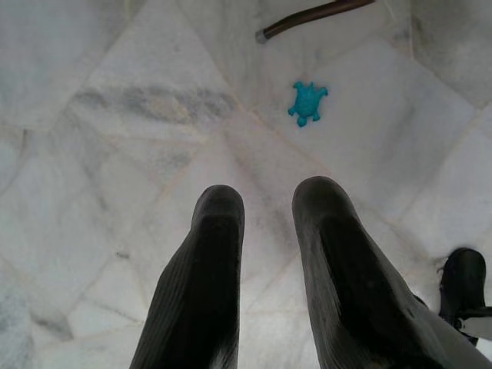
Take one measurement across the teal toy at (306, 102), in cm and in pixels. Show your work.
True span ≈ 9.3 cm
Edge pixels: (298, 125), (313, 83)
Apparent span = √((313 - 298)² + (125 - 83)²) = 45 px
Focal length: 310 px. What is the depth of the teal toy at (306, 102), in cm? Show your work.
Depth = focal length × true span / apparent span = 310 × 9.3 / 45 = 64.1 cm
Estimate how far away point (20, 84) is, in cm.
78.8
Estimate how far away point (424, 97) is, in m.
0.641
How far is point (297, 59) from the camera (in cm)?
67.4
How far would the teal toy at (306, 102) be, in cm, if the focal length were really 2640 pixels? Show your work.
Depth = focal length × true span / apparent span = 2640 × 9.3 / 45 = 545.6 cm
